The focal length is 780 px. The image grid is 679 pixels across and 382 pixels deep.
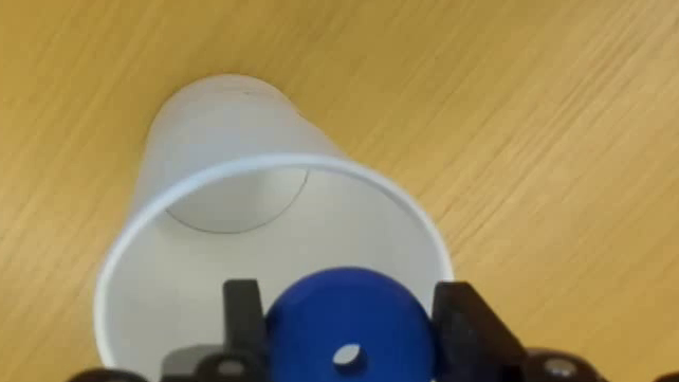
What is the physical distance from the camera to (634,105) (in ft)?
1.04

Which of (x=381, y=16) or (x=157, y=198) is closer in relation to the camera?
(x=157, y=198)

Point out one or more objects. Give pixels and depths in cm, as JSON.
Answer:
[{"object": "white plastic cup", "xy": [222, 119], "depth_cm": 21.0}, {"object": "blue token", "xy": [344, 309], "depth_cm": 16.3}]

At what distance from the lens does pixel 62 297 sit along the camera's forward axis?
11.56 inches

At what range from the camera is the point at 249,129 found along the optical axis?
7.68 inches

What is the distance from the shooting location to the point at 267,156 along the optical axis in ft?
0.56

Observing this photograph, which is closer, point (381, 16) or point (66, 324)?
point (381, 16)

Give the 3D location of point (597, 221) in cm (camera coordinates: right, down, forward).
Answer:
(10.3, 1.3, 33.9)

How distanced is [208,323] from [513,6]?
0.15 meters

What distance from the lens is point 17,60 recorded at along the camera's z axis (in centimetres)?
25.0

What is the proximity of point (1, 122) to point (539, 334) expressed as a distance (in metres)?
0.25

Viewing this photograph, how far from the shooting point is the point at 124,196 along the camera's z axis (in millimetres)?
281

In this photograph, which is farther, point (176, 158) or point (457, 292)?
point (176, 158)

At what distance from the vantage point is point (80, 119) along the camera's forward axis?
26.4 centimetres

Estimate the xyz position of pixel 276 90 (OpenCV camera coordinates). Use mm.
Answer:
(-22, -35, 272)

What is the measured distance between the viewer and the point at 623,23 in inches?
11.86

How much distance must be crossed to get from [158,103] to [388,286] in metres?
0.14

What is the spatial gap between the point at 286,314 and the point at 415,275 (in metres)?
0.05
